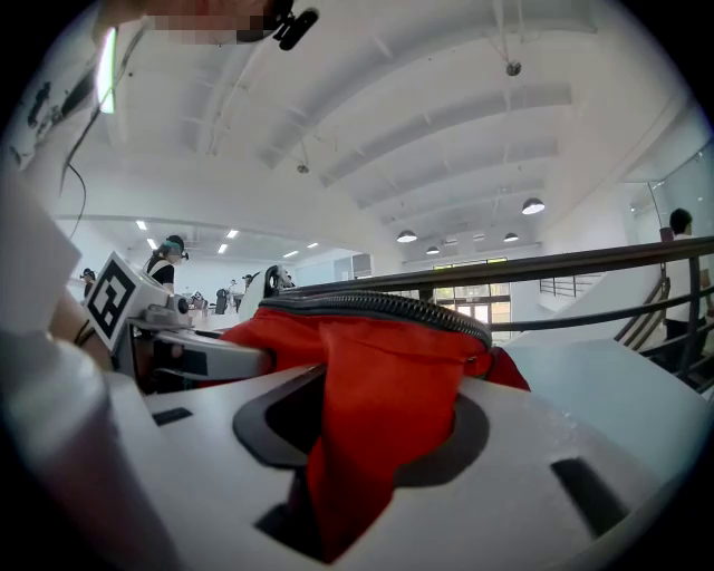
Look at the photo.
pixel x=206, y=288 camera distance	5.75 metres
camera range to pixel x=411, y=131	2.65 metres
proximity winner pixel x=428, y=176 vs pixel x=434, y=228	pixel x=428, y=176
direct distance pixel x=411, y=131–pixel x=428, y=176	1.71 metres
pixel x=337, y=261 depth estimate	7.50 metres
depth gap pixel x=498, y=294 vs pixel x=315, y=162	3.26 metres
